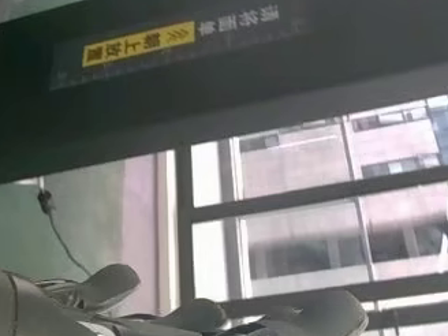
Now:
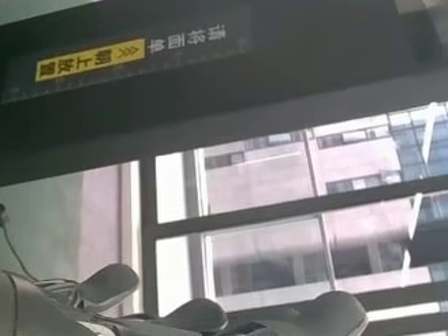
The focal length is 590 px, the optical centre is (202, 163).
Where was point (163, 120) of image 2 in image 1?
[214, 106]
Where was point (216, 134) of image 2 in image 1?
[268, 120]
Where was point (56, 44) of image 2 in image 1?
[102, 29]
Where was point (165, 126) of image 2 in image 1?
[217, 111]
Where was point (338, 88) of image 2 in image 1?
[398, 70]
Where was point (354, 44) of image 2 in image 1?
[415, 24]
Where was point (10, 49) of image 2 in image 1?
[56, 35]
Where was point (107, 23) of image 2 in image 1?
[152, 7]
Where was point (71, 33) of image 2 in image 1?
[116, 17]
